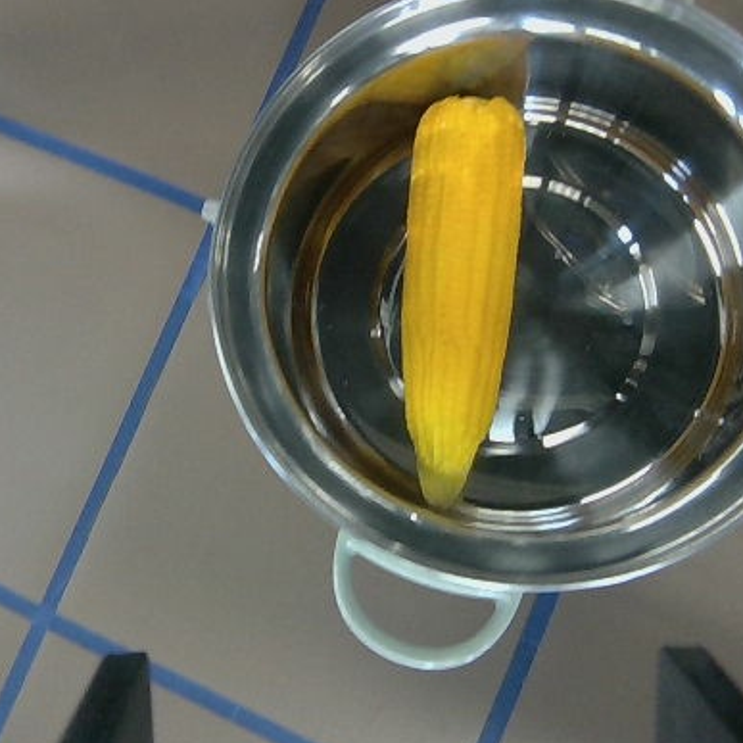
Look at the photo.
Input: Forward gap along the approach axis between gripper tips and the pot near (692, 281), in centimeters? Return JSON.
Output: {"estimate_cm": 24.7}
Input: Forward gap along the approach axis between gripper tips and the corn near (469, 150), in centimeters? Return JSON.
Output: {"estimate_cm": 23.3}
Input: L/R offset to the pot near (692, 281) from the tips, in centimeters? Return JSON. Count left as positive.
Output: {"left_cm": -15.1}
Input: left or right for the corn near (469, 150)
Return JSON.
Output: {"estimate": "right"}
